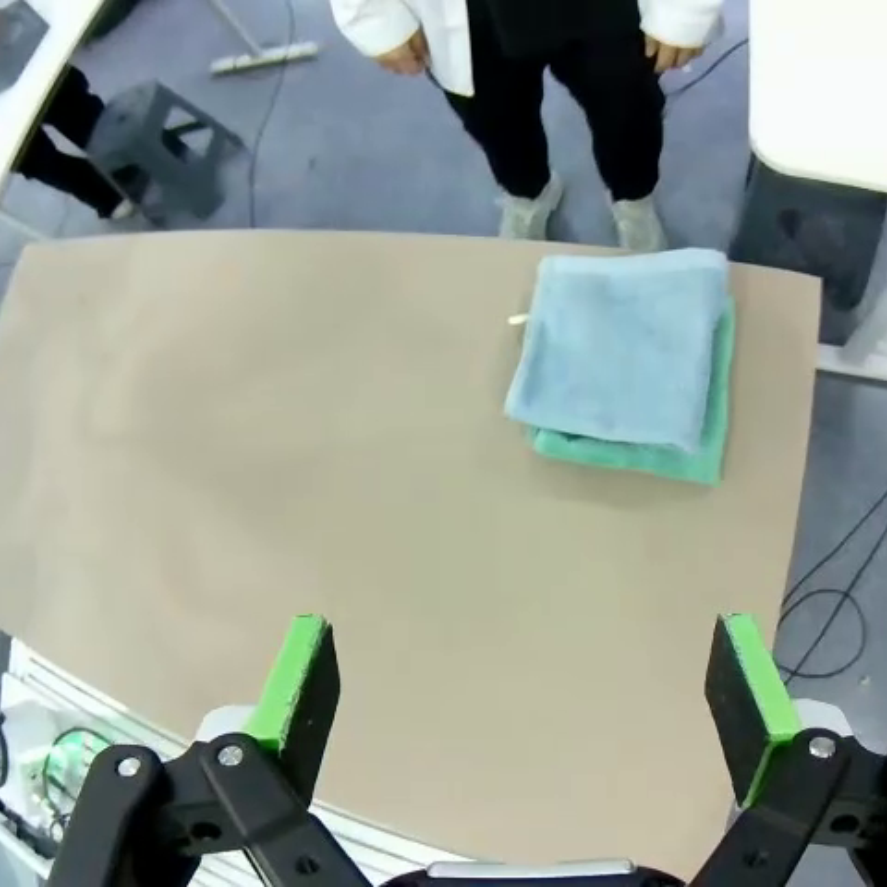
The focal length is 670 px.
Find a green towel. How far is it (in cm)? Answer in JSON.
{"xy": [706, 433], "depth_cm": 55.9}
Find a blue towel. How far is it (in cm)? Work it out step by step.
Position in the image: (621, 348)
Edge pixels: (529, 321), (712, 355)
Size in the image = sqrt((712 - 529)^2 + (355 - 321)^2) = 186 px
Physical size ≈ 16.9 cm
Depth = focal length * physical size / size in the image = 670 * 16.9 / 186 = 60.9 cm
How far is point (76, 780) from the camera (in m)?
0.829
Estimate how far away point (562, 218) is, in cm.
164.7
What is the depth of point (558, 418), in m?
0.562
